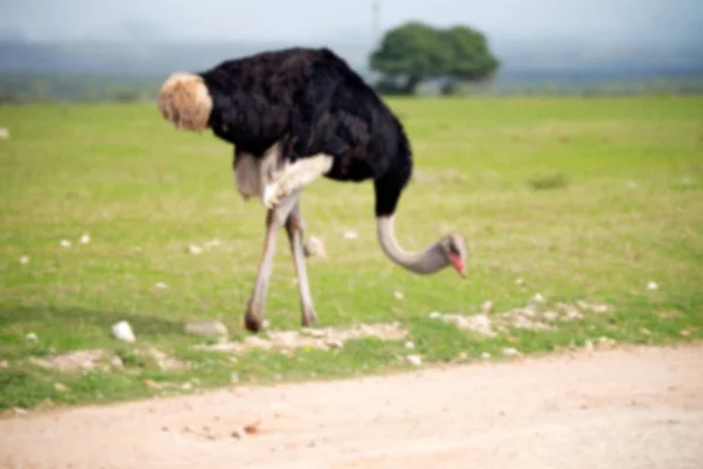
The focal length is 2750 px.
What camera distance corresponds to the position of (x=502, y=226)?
27047 millimetres

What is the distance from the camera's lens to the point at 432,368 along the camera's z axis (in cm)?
1436

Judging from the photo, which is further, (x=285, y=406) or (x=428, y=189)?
(x=428, y=189)

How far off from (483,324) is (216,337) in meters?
1.58

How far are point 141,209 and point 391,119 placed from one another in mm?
12375

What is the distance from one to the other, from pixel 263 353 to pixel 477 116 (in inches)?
2196

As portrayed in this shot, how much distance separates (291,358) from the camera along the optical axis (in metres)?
14.5

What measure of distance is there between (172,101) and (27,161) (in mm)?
24467

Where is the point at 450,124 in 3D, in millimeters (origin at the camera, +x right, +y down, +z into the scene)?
(2218, -2454, 61656)

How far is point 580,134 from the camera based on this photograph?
54125 millimetres

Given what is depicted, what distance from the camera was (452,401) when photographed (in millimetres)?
12898

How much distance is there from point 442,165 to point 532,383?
89.0ft

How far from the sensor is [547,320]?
16609 millimetres

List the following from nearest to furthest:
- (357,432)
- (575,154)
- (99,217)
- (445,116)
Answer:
(357,432), (99,217), (575,154), (445,116)

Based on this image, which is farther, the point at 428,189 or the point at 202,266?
the point at 428,189

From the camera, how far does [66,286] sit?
787 inches

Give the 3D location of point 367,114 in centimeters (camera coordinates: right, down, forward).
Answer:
(10, -74, 1687)

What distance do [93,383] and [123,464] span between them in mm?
2275

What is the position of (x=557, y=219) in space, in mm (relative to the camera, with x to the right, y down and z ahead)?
(2090, -149, 27969)

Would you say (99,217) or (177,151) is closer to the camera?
(99,217)

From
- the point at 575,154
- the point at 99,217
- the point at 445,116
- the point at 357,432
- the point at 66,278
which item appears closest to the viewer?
the point at 357,432

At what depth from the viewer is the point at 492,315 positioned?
1669 centimetres

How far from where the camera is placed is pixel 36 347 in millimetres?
15484
